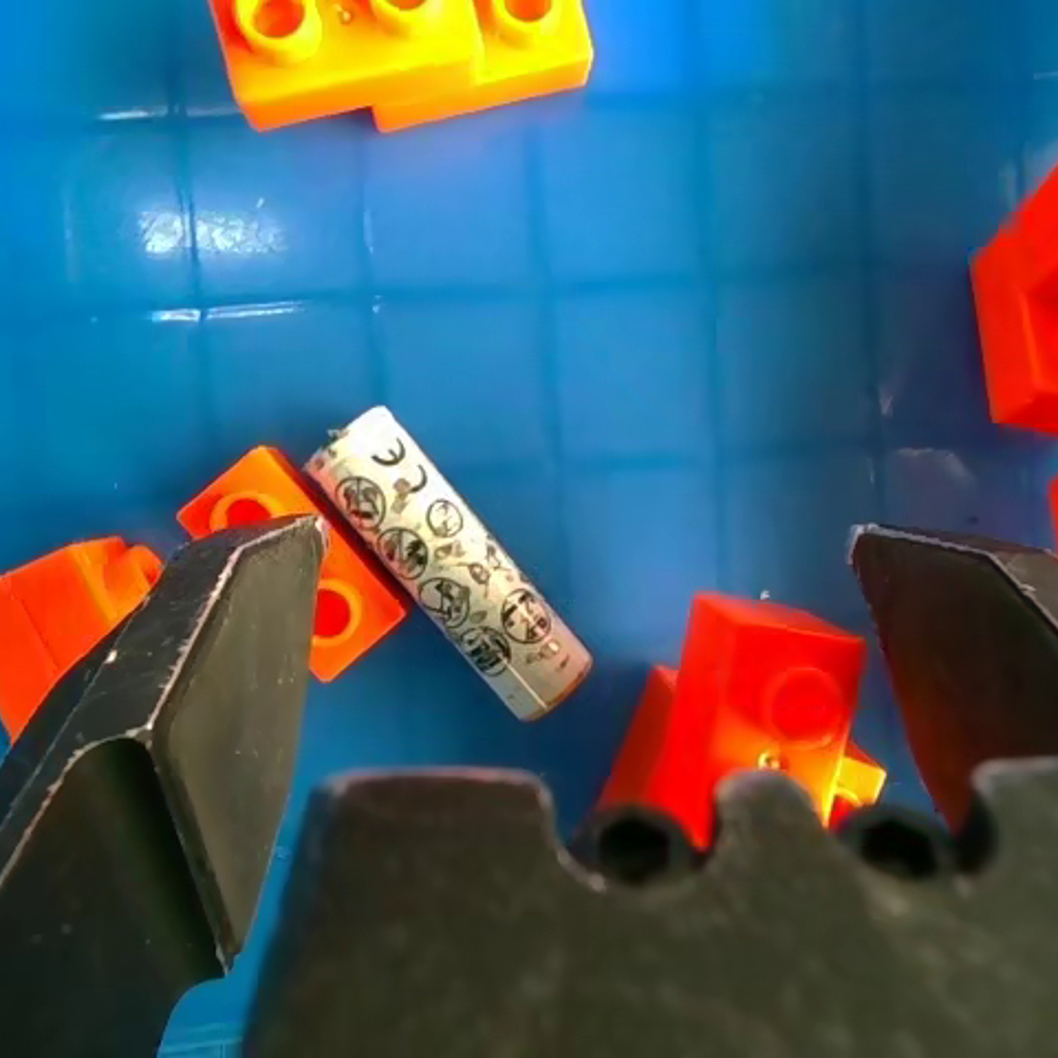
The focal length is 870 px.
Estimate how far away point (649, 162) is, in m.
0.133
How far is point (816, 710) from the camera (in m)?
0.103
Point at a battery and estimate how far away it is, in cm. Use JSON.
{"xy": [386, 486], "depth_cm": 12.3}
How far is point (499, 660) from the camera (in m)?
0.126
